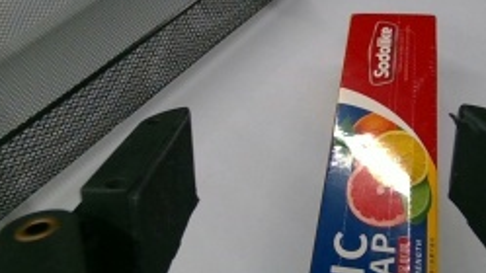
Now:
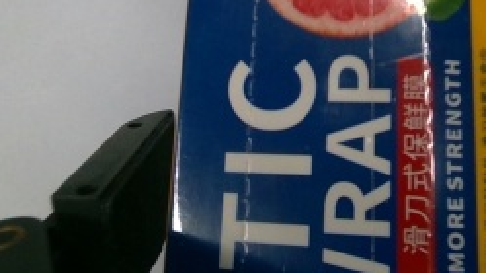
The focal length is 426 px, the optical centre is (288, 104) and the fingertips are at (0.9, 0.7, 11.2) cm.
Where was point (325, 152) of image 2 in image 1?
[369, 268]
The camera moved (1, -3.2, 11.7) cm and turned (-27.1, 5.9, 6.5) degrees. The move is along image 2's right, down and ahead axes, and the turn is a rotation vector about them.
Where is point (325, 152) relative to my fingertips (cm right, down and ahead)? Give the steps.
Same point in image 1: (369, 268)
Lens distortion: small
Without the rotation = (369, 268) rotated by (27.1, -5.9, -6.5) degrees = (326, 51)
Disparity in y = 51 - 152 = -101 px
Pixels from centre = 51 - 104 = -53 px
Depth = (focal length · move down - pixels from centre · move ahead) / disparity = (426 · (-3.2) - (-53) · 11.7) / (-101) = (-1363.2 - (-620.1)) / (-101) = -743.1 / (-101) = 7.4 cm
Right of the camera = (x - centre x) · depth / focal length = (325 - 288) · 7.4 / 426 = 0.6 cm
Down from the camera = (y - centre y) · depth / focal length = (152 - 104) · 7.4 / 426 = 0.8 cm
Offset = (right, down, depth) - fingertips = (0.6, 0.8, 7.4) - (0.9, 0.7, 11.2) = (-0.3, 0.1, -3.8) cm
Between the fingers? maybe
